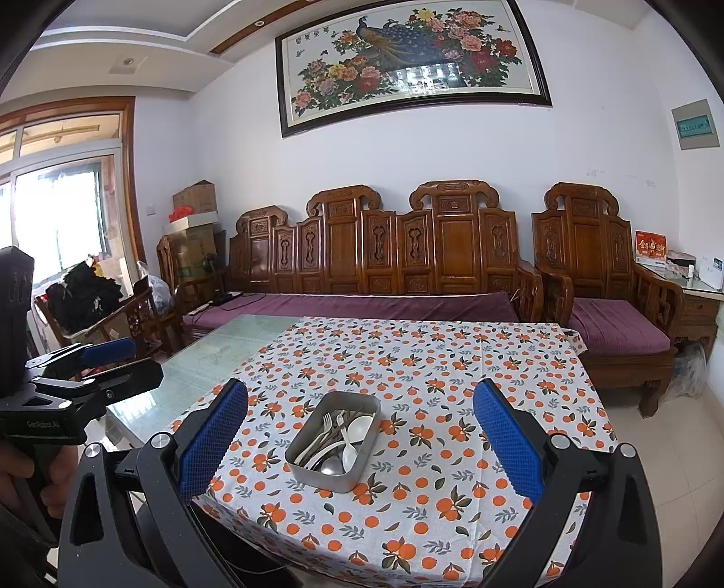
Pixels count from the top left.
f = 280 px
Measured from the camera, pixel (568, 394) is 19.1 inches away.
When pixel (542, 358) and pixel (447, 197) are compared by distance to the camera, the closer is pixel (542, 358).
Of pixel (252, 324) and pixel (231, 165), the one sitting further away is pixel (231, 165).
The estimated depth of pixel (522, 186) from the camera is 51.0 inches.
Measured from the camera, pixel (516, 462) is 2.9 inches away.
The actual distance between pixel (568, 394) and pixel (522, 186) is close to 50.5 inches.
